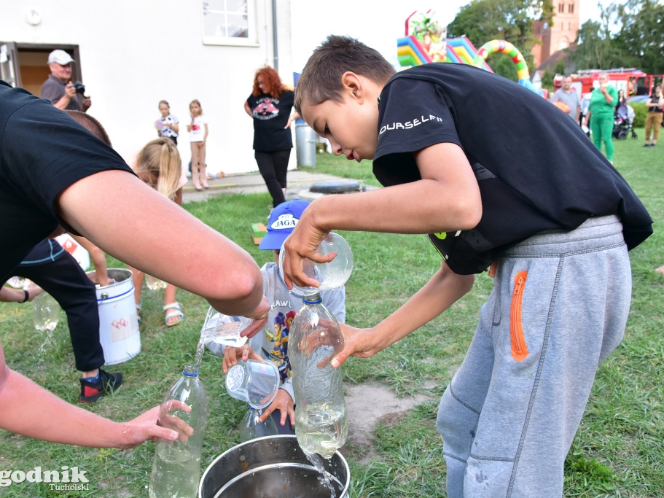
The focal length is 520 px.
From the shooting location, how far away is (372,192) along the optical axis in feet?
4.20

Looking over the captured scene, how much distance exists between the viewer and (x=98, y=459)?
2.61 metres

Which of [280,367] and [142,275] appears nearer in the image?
[280,367]

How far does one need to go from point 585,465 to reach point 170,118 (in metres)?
9.77

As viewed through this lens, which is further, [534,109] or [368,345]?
[368,345]

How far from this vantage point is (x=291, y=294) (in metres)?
2.69

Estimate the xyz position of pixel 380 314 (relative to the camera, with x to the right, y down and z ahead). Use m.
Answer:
(0.38, 0.52, 4.13)

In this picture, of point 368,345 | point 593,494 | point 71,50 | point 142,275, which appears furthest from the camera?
point 71,50

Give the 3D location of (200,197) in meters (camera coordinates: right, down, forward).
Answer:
(-2.40, -0.93, 9.53)

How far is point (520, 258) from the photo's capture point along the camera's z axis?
1.45 m

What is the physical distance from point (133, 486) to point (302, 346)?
1109 mm

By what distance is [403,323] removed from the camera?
189 cm

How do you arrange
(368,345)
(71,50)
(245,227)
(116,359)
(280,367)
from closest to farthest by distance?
(368,345) → (280,367) → (116,359) → (245,227) → (71,50)

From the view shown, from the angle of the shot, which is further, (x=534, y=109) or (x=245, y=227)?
(x=245, y=227)

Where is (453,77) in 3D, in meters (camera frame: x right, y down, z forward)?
(0.33, -0.46, 1.40)

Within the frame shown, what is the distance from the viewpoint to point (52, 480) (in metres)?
2.47

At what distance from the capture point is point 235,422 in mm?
2858

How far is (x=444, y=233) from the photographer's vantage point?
1.60 metres

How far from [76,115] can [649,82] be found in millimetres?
47581

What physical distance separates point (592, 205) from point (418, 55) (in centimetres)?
1528

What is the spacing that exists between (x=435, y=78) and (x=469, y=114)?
130 millimetres

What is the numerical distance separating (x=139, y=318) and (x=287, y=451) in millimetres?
2608

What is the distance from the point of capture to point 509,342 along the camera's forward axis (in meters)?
1.47
